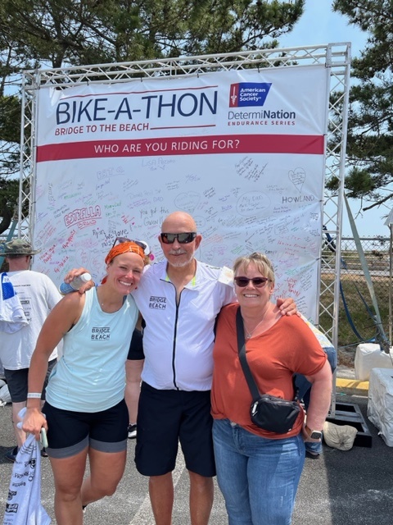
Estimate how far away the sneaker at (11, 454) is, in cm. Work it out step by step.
Edges: (17, 445), (11, 462)
Actual size across the view ≈ 14.8 cm
Size in the image = √((17 − 11)² + (462 − 445)²) = 18 px
Focal length ≈ 430 px
Depth = focal length × actual size ÷ size in the image = 430 × 14.8 ÷ 18 = 353.6 cm
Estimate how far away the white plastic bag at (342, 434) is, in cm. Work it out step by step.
Edges: (322, 431), (355, 437)
Actual size across the view ≈ 30.1 cm
Size in the image = √((355 − 322)² + (437 − 431)²) = 34 px
Depth = focal length × actual size ÷ size in the image = 430 × 30.1 ÷ 34 = 380.7 cm
